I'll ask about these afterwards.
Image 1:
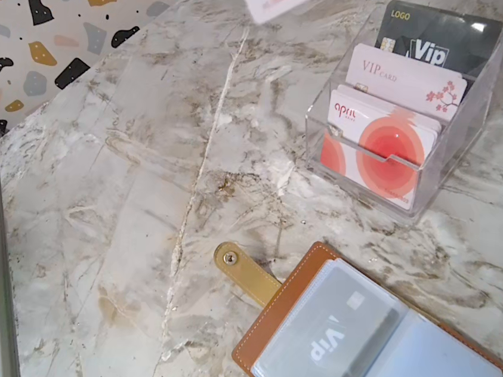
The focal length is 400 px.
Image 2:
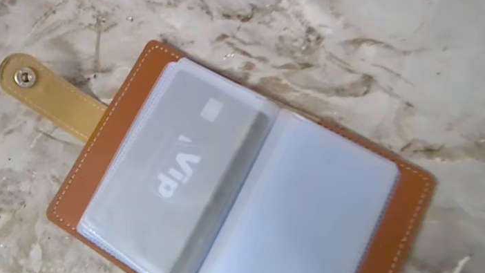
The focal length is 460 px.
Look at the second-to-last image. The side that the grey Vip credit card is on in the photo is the right.
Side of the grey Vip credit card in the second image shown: left.
